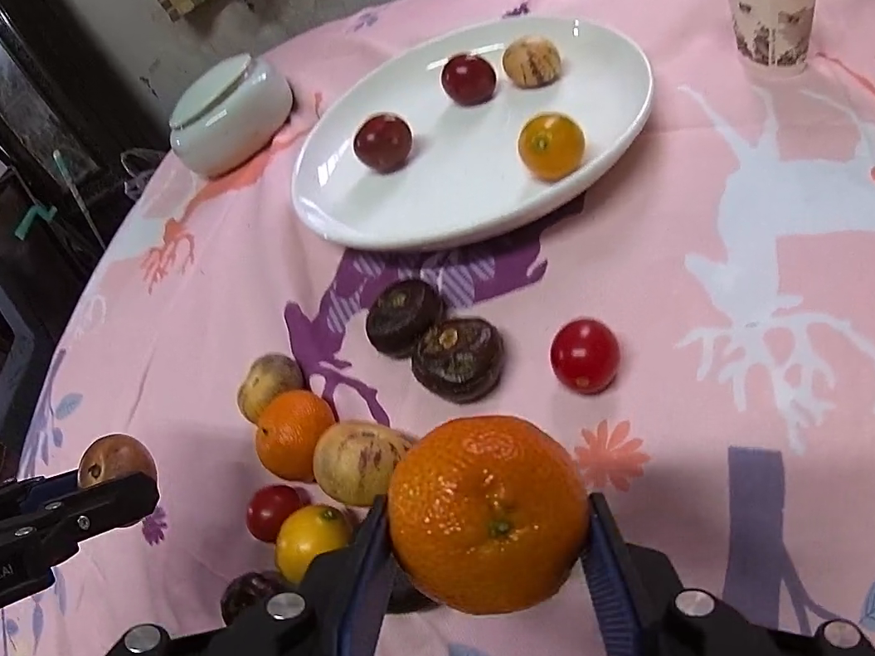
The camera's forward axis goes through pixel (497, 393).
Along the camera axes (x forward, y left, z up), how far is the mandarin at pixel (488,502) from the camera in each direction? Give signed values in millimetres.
(98, 1, -24)

